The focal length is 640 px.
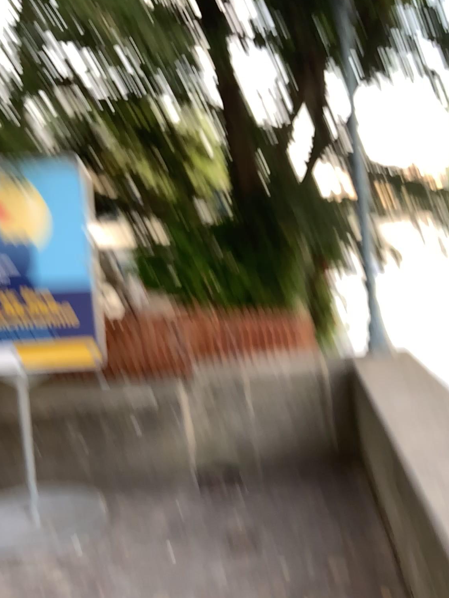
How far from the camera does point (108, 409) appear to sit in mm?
4584

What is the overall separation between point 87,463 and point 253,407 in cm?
129

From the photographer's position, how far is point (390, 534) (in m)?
2.96

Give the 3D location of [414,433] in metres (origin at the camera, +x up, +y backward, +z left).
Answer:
(-0.55, -2.55, -0.77)

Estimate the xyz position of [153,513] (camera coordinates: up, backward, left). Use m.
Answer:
(-1.36, -3.98, 0.45)

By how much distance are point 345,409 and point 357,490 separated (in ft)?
2.09

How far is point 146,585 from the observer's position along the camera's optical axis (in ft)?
10.1

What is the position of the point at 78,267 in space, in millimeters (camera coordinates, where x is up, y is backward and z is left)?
(194, -4015, 913)

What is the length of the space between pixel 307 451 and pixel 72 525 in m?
1.69

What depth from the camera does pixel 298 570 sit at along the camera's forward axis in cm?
302

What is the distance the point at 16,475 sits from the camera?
14.9 ft

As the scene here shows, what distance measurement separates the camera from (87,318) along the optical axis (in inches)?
160

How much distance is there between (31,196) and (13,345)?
3.09 feet

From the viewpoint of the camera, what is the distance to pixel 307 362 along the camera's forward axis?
4.50 metres

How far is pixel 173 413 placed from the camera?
4575 millimetres

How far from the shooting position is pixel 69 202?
156 inches
